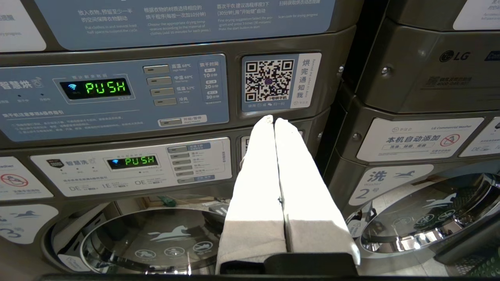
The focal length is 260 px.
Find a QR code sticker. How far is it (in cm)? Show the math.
Location: (268, 73)
Edge pixels: (245, 81), (291, 80)
Size in pixels = √((291 - 245)² + (81 - 80)²) = 46 px
Physical size ≈ 6.3 cm
Depth = focal length × physical size / size in pixels = 260 × 6.3 / 46 = 35.6 cm
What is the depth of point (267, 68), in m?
0.321
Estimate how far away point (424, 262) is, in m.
1.203
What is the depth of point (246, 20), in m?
0.270
